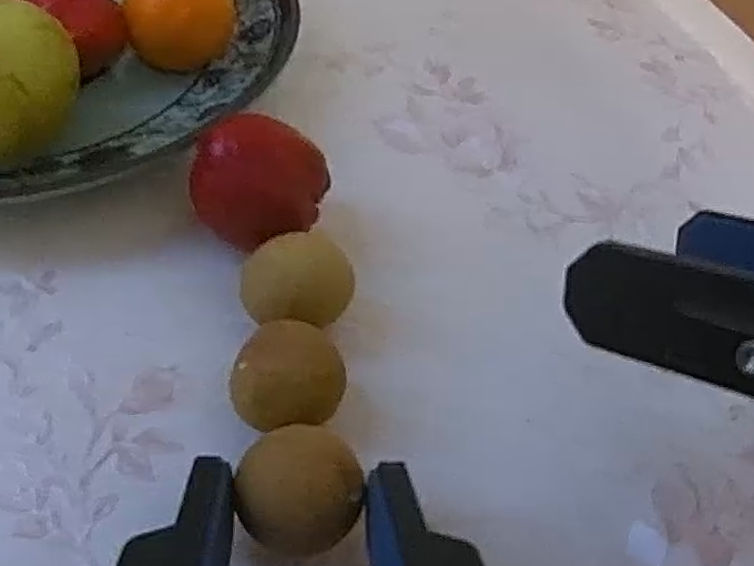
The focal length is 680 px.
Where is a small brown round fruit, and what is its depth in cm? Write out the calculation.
Location: (298, 479)
Edge pixels: (299, 424), (299, 556)
Apparent size = 556 - 424 = 132 px
Actual size ≈ 2.4 cm
Distance from the camera = focal length * actual size / apparent size = 680 * 2.4 / 132 = 12.4 cm
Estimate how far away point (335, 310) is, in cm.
15.0
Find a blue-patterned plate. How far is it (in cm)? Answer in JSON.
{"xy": [139, 114], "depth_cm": 18.5}
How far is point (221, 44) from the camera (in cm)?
18.9
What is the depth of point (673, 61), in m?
0.263
